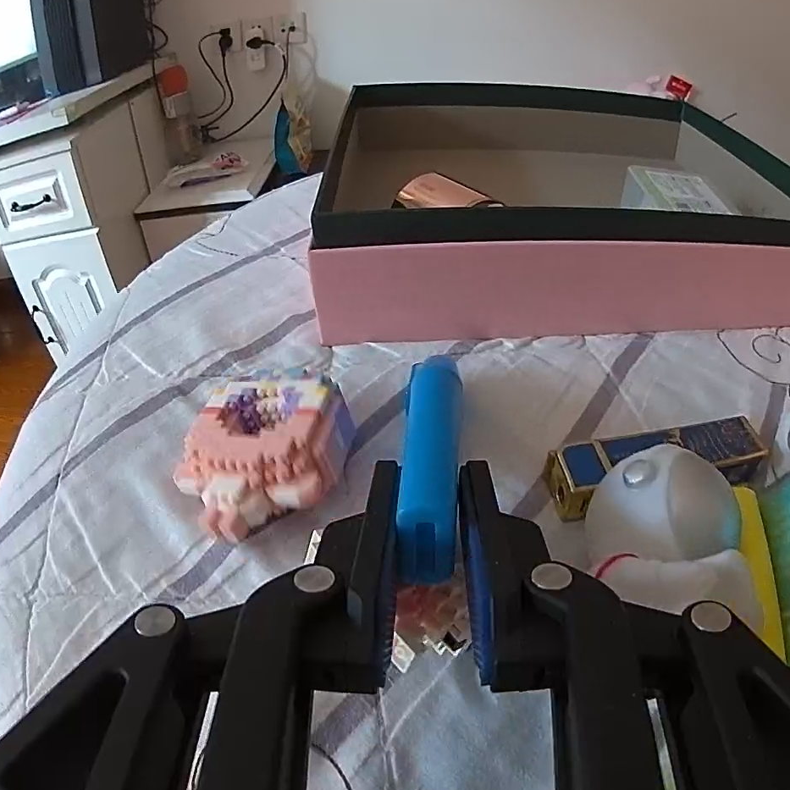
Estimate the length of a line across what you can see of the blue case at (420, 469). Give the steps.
True size ~ 1.2 cm
Opposite edges: (400, 469), (457, 471)
Size in the image = sqrt((457 - 400)**2 + (471 - 469)**2) = 57 px
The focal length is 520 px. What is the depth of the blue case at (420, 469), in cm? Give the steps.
Depth = focal length * true size / size in the image = 520 * 1.2 / 57 = 10.9 cm
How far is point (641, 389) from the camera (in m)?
0.194
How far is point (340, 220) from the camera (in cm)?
18.7
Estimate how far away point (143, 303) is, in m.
0.237
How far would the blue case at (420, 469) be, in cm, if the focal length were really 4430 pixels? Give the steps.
Depth = focal length * true size / size in the image = 4430 * 1.2 / 57 = 93.3 cm
